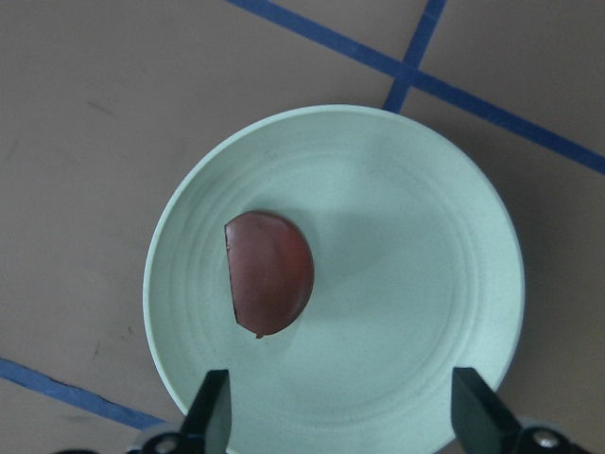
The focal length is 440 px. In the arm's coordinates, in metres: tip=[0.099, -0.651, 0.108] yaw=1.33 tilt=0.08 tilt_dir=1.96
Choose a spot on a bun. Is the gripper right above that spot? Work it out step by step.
Bun: pixel (272, 272)
Where the gripper would land: (316, 320)
Gap right in the image ≈ -0.024 m
Gap up in the image ≈ 0.032 m
Image right, in the arm's axes = (cos(yaw), sin(yaw)) = (cos(1.33), sin(1.33)) = (0.238, 0.971)
Image up, in the arm's axes = (-sin(yaw), cos(yaw)) = (-0.971, 0.238)
Move = gap right * image right + gap up * image up = -0.024 * (0.238, 0.971) + 0.032 * (-0.971, 0.238) = (-0.037, -0.016) m
Target = tip + move = (0.099, -0.651) + (-0.037, -0.016) = (0.062, -0.667) m
Length of the move = sqrt((-0.037)^2 + (-0.016)^2) = 0.040 m
Lined up (within 0.02 m)? 0.040 >= 0.02, so no
